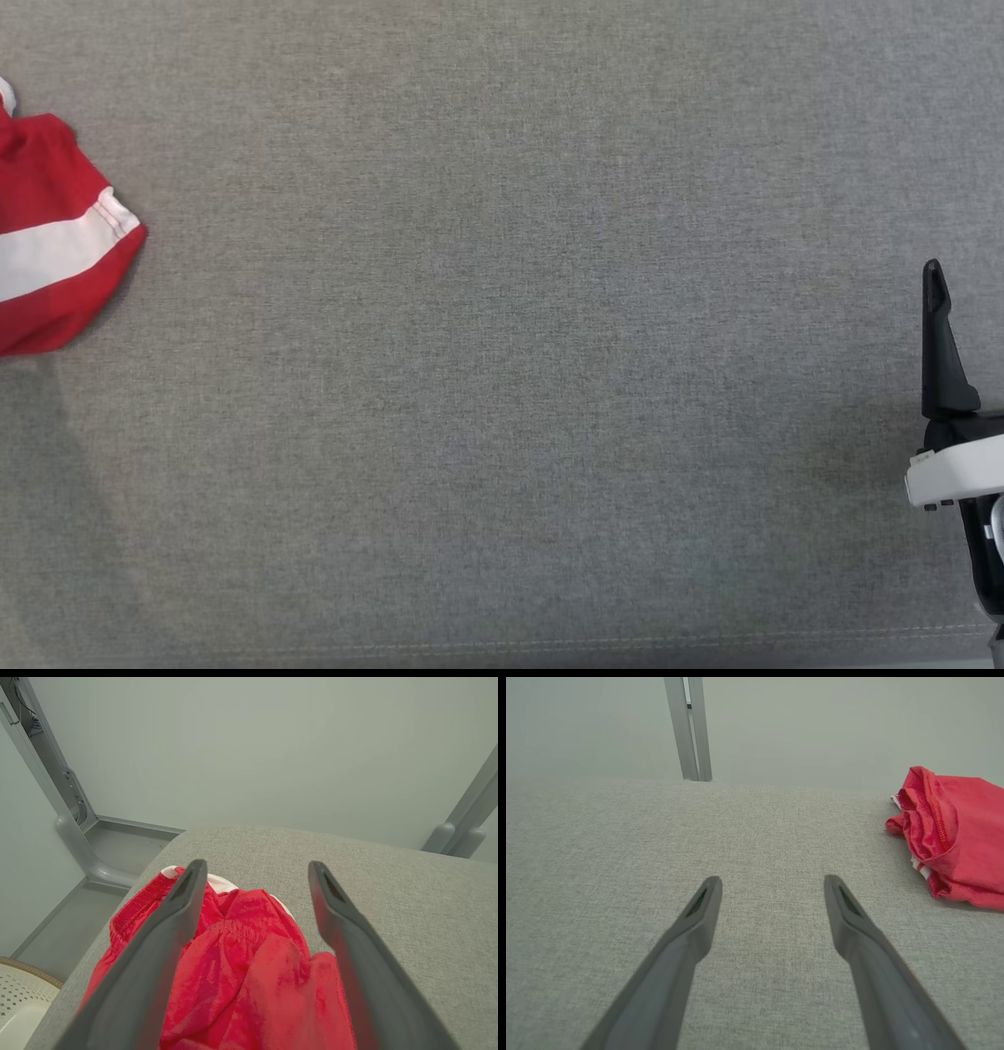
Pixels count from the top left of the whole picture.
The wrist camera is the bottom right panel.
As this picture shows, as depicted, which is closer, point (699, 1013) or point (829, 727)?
point (699, 1013)

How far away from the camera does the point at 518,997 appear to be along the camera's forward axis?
0.441 ft

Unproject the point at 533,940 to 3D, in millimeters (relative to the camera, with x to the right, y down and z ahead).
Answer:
(-138, 48, 158)

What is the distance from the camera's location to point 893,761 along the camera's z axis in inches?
23.23

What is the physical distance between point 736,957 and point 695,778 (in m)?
0.60

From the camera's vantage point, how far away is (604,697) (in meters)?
0.56

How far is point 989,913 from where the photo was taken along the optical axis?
18.0cm

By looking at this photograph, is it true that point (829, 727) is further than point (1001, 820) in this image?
Yes

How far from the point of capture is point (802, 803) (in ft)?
1.00

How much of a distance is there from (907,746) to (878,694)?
0.14 m

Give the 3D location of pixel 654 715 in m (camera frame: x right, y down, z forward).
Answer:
(-0.228, -0.336, 0.577)

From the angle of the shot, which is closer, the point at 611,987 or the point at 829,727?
the point at 611,987

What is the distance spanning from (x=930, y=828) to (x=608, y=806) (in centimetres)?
31.7

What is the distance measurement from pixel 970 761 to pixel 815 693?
1.307 feet

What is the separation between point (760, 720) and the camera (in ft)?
1.84

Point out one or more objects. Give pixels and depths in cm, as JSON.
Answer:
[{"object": "folded shirt", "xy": [996, 848], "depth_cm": 19.5}]

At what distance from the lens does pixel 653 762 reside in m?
0.65

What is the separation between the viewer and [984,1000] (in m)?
0.14
